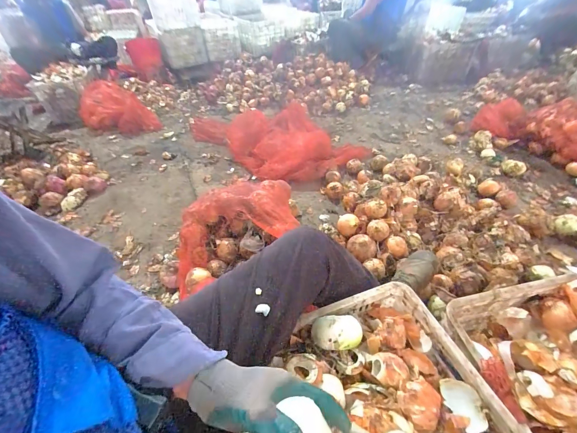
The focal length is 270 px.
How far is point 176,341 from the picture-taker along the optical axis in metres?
0.361

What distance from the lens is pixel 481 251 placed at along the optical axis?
3.136 feet

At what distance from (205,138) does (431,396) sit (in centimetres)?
165.1

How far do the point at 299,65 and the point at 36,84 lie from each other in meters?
1.698

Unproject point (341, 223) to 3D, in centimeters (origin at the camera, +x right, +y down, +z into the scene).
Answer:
(20.5, 2.7, 105.7)

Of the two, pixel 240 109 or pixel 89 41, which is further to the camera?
pixel 89 41

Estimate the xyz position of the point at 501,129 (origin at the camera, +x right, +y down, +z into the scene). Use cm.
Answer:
(126.3, -51.5, 160.4)

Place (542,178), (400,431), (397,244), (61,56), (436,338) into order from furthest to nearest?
(61,56) → (542,178) → (397,244) → (436,338) → (400,431)

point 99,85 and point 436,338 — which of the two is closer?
point 436,338

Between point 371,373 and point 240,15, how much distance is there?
7.603 ft

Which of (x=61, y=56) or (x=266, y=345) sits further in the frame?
(x=61, y=56)

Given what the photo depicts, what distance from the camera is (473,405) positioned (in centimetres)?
48.2

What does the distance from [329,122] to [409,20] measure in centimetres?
111.6

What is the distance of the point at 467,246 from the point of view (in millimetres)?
990

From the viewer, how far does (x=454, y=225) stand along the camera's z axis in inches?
41.93

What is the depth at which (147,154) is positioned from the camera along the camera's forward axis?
5.094ft

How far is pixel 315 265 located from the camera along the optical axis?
56.6cm

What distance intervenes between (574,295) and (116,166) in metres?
1.856

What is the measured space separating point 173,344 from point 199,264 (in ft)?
2.101

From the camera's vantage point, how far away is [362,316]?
654 millimetres

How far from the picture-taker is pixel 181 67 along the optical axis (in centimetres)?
216.3

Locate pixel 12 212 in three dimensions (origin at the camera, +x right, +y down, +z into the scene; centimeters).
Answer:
(-25.7, -0.4, 25.1)

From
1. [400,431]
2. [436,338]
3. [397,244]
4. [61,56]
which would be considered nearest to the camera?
[400,431]
